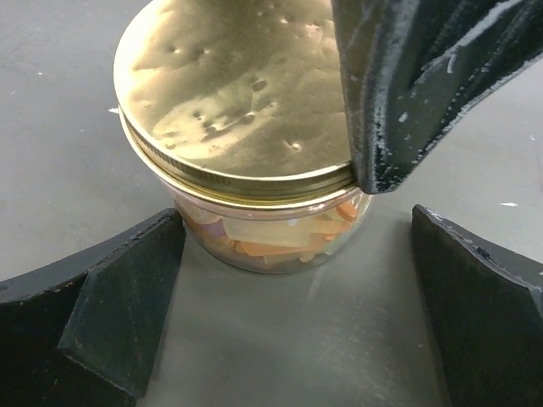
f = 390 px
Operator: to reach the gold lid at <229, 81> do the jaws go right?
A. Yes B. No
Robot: B
